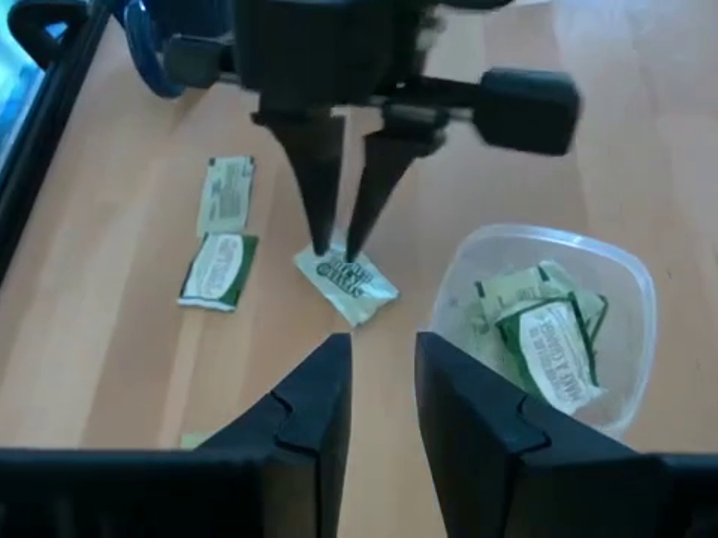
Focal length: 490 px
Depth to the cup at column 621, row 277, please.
The camera is 20.7cm from the cup at column 621, row 277.

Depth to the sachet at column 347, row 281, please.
The camera is 28.0cm from the sachet at column 347, row 281.

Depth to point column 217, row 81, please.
The camera is 22.1cm from point column 217, row 81.

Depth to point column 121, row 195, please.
The camera is 34.3cm from point column 121, row 195.

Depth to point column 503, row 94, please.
The camera is 18.4cm from point column 503, row 94.

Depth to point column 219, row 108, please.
The camera is 36.6cm from point column 219, row 108.

